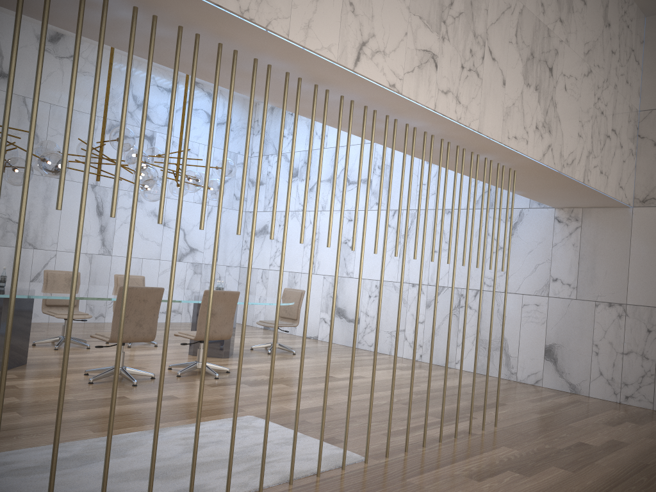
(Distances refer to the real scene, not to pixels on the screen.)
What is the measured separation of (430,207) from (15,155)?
6.05 meters

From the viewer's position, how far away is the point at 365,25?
11.2 ft

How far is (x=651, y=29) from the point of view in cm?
734

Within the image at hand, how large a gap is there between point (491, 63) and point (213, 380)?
14.1ft

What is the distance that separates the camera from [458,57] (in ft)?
13.6

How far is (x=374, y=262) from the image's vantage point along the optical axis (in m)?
10.1

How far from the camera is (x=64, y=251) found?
998 cm

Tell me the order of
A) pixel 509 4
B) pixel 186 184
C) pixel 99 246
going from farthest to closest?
pixel 99 246 > pixel 186 184 > pixel 509 4

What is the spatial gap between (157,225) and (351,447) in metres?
8.03

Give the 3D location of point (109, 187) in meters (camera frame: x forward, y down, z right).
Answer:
(10.53, -1.09, -4.04)

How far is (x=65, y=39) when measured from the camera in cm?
987

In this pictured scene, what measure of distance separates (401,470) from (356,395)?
7.57 ft

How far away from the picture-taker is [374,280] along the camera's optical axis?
10080mm

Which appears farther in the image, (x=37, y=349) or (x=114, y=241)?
(x=114, y=241)

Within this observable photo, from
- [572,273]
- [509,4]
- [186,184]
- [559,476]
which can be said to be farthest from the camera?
[572,273]

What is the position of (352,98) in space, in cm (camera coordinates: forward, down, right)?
(386, -100, 16)

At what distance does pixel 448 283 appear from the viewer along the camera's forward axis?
904cm

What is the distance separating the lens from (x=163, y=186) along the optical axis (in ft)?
9.08

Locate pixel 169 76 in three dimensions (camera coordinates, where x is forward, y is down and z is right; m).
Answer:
(11.33, -3.38, -3.16)

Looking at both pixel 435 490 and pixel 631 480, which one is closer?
pixel 435 490

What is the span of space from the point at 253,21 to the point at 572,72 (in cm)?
411

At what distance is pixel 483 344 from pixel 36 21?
889 centimetres
